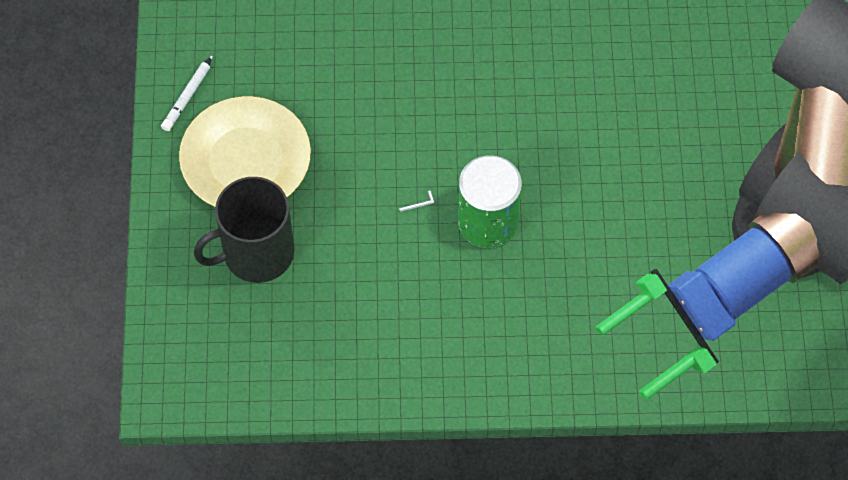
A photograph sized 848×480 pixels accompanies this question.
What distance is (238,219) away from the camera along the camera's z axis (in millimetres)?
2489

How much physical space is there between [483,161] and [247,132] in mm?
327

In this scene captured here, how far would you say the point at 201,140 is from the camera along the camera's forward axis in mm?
2549

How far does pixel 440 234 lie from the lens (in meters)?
2.504

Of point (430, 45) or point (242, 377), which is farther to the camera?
point (430, 45)

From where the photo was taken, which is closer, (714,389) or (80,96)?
(714,389)

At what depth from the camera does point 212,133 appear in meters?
2.556

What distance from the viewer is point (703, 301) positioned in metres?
2.084

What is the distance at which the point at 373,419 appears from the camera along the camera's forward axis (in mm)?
2398

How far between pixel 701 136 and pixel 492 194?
0.322 m

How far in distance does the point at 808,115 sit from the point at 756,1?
0.578 metres

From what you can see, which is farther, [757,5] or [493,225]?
[757,5]

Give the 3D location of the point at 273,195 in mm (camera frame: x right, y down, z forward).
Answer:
(-180, -53, 2435)

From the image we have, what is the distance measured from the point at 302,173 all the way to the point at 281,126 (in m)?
0.077

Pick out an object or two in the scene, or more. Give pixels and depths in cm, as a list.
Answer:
- plate [243, 146]: 255.3 cm
- can [489, 201]: 240.0 cm

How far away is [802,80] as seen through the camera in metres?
2.104

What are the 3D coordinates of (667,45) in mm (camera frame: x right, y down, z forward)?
(314, -251, 2623)

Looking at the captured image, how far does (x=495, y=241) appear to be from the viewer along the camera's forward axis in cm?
247.7
